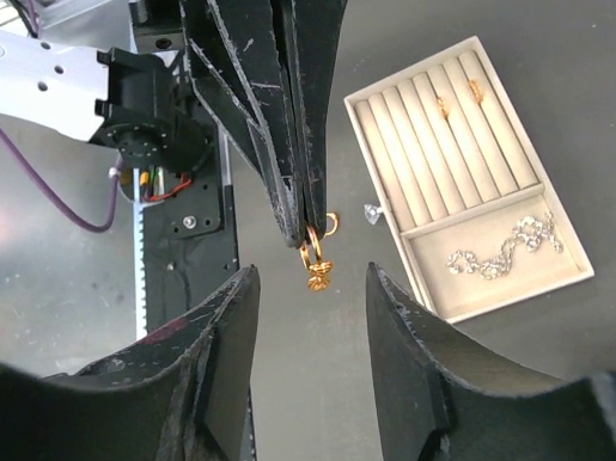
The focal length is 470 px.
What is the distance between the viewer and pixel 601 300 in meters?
0.36

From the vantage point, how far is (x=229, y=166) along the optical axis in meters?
0.52

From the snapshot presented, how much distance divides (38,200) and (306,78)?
0.59 meters

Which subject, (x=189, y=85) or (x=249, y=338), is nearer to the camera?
(x=249, y=338)

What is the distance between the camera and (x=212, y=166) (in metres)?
0.51

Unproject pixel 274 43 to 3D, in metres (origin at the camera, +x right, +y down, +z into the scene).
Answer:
(-0.009, -0.053, 0.131)

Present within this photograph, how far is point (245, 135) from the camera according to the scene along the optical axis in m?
0.17

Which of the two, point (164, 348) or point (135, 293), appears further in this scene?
point (135, 293)

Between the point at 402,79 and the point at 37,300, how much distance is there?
0.50 m

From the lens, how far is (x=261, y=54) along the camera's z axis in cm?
13.0

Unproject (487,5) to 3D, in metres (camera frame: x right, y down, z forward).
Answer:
(0.173, -0.217, 0.435)

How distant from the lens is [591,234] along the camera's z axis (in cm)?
37.0

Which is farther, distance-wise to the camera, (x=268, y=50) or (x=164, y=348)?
(x=268, y=50)

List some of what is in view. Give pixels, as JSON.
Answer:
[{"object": "bumpy silver chain", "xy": [494, 270]}]

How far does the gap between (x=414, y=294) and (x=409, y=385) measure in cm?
34.1

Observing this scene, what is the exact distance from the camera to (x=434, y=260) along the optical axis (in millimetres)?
410

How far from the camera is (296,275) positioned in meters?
0.46

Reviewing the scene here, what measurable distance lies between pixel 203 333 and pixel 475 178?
354 mm
